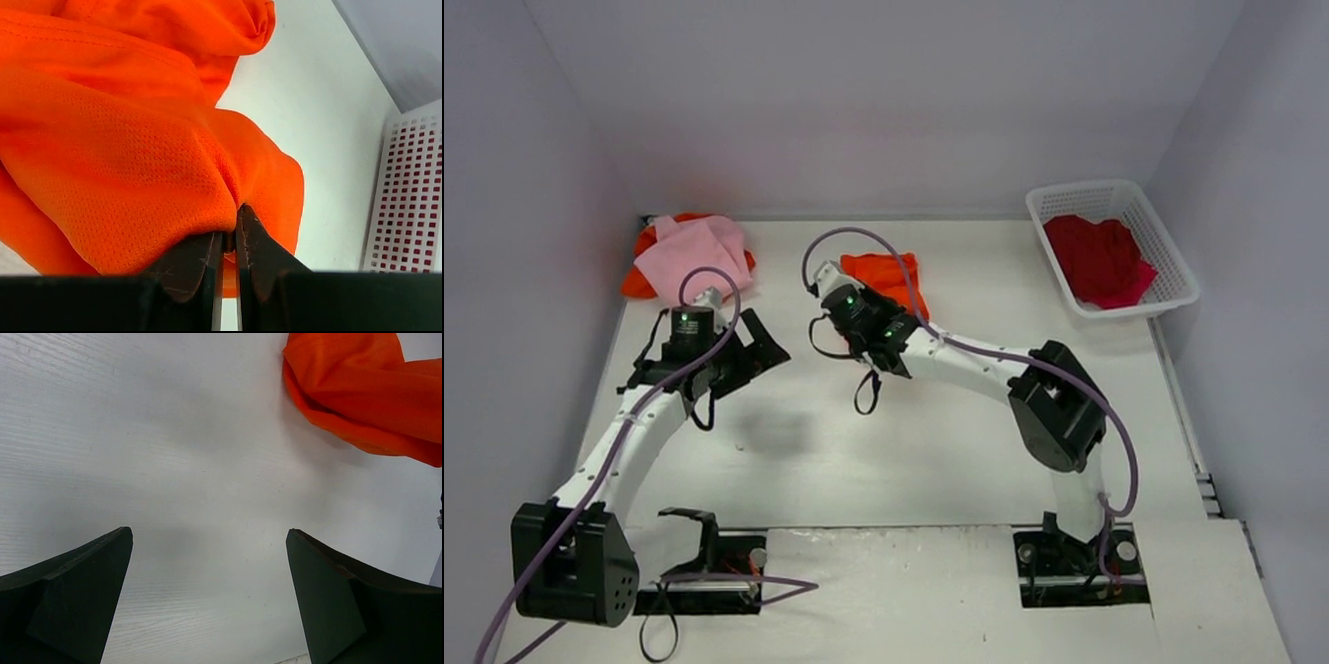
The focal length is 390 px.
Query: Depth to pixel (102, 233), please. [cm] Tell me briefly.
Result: Pixel (102, 233) sits about 11 cm away.
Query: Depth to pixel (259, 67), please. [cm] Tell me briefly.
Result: Pixel (259, 67) sits about 36 cm away.
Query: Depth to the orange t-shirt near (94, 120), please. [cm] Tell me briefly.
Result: The orange t-shirt near (94, 120) sits about 14 cm away.
